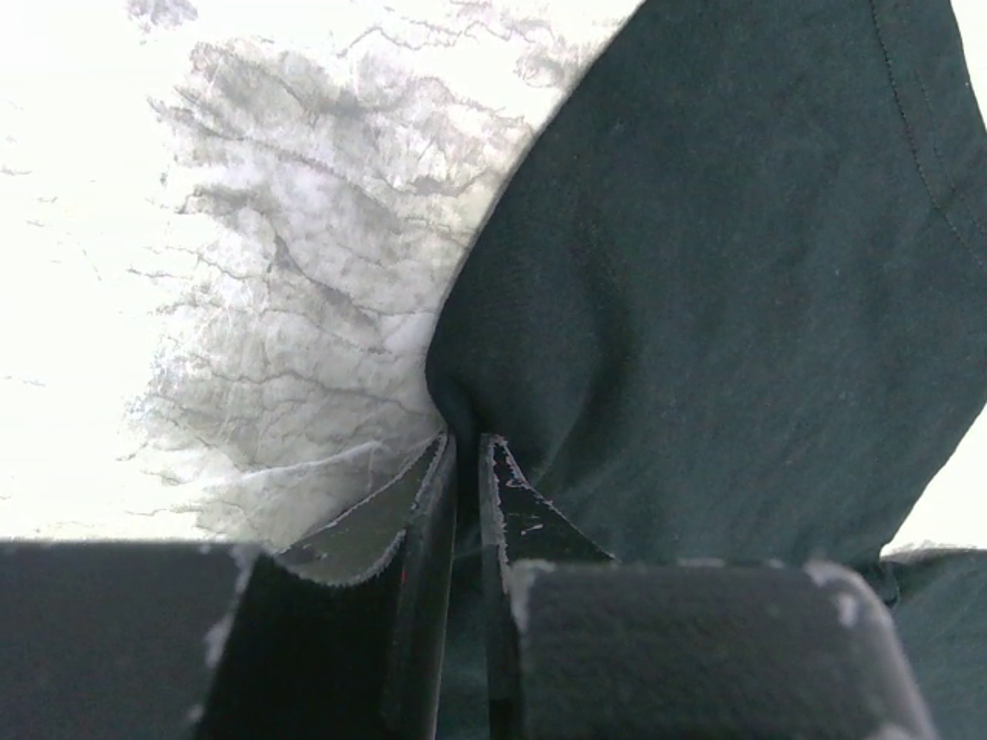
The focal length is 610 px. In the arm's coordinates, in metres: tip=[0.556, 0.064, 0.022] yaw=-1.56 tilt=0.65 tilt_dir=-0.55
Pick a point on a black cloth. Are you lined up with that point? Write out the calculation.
Black cloth: pixel (714, 316)
Going straight down, the gripper lands at: (465, 442)
Offset right in the image ≈ 0.073 m
Offset up in the image ≈ 0.026 m
Image right, in the arm's axes = (cos(yaw), sin(yaw)) = (cos(-1.56), sin(-1.56)) = (0.011, -1.000)
Image up, in the arm's axes = (-sin(yaw), cos(yaw)) = (1.000, 0.011)
Move = offset right × image right + offset up × image up = 0.073 × (0.011, -1.000) + 0.026 × (1.000, 0.011) = (0.027, -0.073) m
New position = tip + move = (0.556, 0.064) + (0.027, -0.073) = (0.583, -0.009) m
Length of the move = √(0.027² + (-0.073)²) = 0.078 m
Lined up (within 0.02 m)? 0.078 ≥ 0.02, so no
